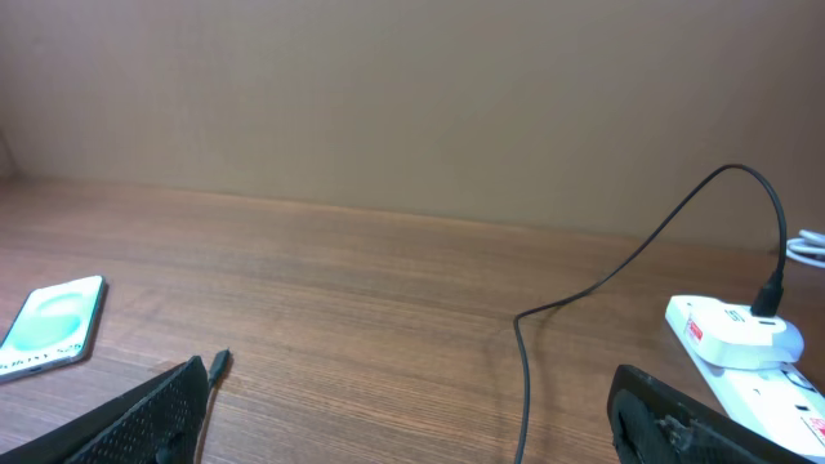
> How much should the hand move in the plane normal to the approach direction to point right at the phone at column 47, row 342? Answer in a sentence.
Aligning the claw with the phone at column 47, row 342 in the gripper's frame takes 32.8 cm to the left and 17.5 cm down.
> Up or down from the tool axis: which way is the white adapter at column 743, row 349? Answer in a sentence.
In the tool frame, pointing straight at the white adapter at column 743, row 349 requires the gripper to move down.
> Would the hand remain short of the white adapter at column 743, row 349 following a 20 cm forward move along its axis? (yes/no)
no
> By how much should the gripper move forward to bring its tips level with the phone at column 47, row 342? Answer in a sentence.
The gripper's remaining advance to be level with the phone at column 47, row 342 is 22.4 cm.
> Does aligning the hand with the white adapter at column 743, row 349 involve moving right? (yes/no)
yes
